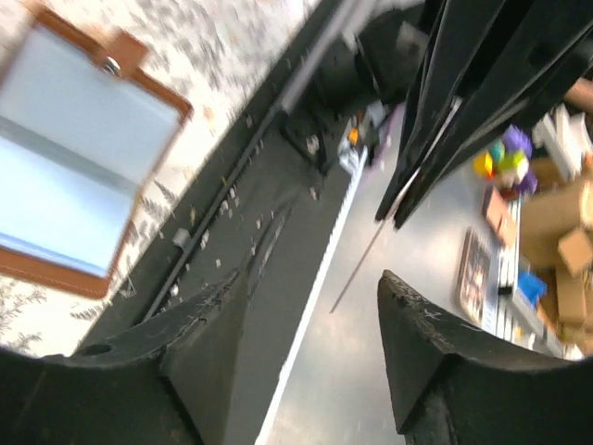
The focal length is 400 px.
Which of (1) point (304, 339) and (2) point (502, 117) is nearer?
(2) point (502, 117)

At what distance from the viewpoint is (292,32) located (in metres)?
0.47

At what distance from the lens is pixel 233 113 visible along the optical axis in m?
0.38

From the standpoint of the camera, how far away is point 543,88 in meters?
0.16

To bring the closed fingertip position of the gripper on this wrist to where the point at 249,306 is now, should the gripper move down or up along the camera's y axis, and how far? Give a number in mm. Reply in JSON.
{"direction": "down", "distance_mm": 50}

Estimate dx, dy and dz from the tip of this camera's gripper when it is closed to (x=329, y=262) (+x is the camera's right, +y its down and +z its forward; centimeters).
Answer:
(2.9, 2.1, 26.3)

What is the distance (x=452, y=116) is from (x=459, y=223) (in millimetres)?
536

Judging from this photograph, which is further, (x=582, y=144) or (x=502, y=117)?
(x=582, y=144)

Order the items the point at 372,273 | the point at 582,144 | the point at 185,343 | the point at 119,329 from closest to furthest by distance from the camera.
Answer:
the point at 185,343, the point at 119,329, the point at 372,273, the point at 582,144

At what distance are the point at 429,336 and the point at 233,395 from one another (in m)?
0.26

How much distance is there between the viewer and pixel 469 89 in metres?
0.14

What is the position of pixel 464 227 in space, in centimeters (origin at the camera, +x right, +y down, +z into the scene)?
(27.9, 0.9, 64.7)

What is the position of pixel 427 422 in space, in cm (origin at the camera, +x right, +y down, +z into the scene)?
(2.7, 4.1, 7.9)

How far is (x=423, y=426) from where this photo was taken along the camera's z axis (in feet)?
0.27

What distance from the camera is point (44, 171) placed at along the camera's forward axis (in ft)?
0.83

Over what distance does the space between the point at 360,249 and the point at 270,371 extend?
179 mm

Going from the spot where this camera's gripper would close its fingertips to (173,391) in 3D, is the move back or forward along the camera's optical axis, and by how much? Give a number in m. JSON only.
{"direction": "back", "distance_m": 0.075}

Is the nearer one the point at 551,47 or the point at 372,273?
the point at 551,47

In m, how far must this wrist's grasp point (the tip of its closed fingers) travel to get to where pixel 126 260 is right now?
0.18

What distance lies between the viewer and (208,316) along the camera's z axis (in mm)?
96

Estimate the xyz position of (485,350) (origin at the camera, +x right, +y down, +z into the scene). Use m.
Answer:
(0.035, 0.024, 0.071)

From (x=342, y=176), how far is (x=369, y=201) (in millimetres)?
52

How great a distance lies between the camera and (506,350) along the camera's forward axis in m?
0.07

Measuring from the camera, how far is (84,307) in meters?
0.26

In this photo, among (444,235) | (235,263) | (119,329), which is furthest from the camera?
(444,235)

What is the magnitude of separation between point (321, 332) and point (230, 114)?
224 millimetres

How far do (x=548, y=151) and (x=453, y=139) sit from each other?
124.9cm
